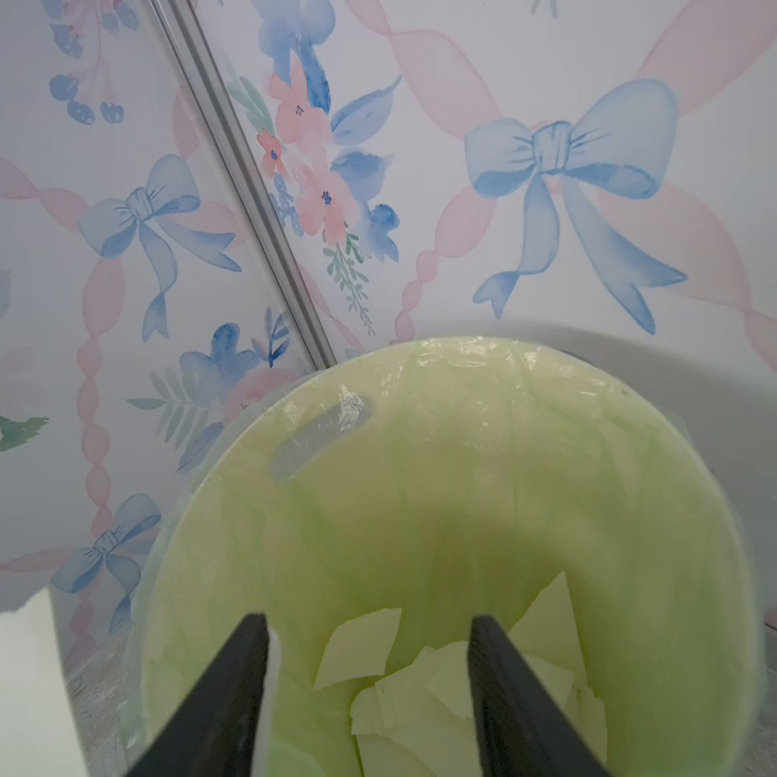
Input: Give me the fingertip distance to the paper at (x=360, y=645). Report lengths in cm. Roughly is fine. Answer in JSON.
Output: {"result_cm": 30}
